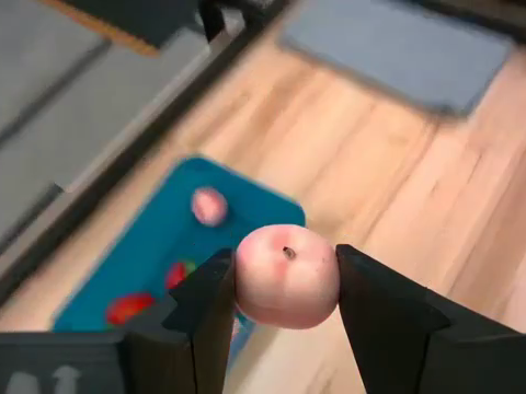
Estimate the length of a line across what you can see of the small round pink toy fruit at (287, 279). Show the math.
Physical size: about 3.0 cm
Opposite edges: (287, 224), (287, 327)
Size in pixels = 327 - 224 = 103 px
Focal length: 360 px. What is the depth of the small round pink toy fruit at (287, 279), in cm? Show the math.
Depth = focal length * physical size / size in pixels = 360 * 3.0 / 103 = 10.5 cm
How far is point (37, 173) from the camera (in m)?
1.494
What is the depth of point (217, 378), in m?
0.077
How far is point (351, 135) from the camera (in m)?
0.368
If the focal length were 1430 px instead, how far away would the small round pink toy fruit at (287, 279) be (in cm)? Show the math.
Depth = focal length * physical size / size in pixels = 1430 * 3.0 / 103 = 41.7 cm
